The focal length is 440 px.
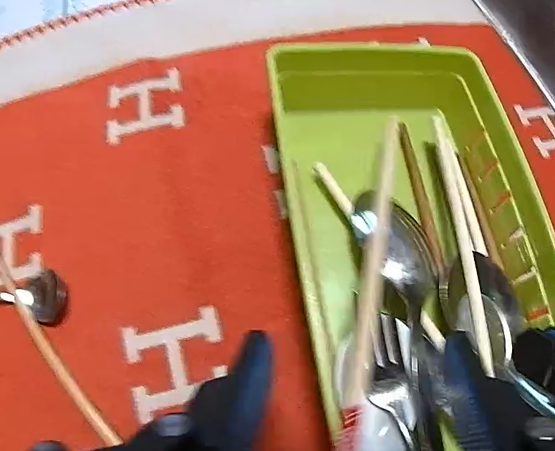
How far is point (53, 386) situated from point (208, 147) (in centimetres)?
14.8

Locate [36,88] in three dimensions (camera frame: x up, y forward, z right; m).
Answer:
(0.090, 0.255, -0.165)

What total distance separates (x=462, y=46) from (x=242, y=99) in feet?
0.557

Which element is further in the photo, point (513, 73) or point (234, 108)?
point (513, 73)

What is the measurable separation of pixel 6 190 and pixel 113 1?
0.174 m

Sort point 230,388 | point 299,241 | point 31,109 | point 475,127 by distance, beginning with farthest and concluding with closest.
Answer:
point 31,109 → point 475,127 → point 299,241 → point 230,388

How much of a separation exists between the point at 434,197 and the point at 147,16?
233 mm

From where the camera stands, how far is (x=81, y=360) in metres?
0.189

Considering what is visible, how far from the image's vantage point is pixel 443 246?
215mm

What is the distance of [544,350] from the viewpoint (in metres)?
0.131

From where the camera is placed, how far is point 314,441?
178mm

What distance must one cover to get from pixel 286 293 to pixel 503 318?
0.340ft

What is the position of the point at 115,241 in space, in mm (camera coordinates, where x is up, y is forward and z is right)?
(-8, 214, -83)

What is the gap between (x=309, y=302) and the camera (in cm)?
15.7

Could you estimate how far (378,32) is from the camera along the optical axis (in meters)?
0.287

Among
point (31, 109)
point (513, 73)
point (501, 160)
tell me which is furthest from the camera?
point (513, 73)

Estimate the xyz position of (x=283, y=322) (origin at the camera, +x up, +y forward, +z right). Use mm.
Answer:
(-45, 201, 2)

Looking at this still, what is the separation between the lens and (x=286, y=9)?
0.292m

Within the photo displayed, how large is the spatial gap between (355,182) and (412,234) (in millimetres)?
44

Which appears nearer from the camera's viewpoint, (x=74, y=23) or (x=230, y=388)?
(x=230, y=388)

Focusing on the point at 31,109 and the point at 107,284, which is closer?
the point at 107,284

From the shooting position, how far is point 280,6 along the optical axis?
29.3cm

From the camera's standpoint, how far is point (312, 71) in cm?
22.4
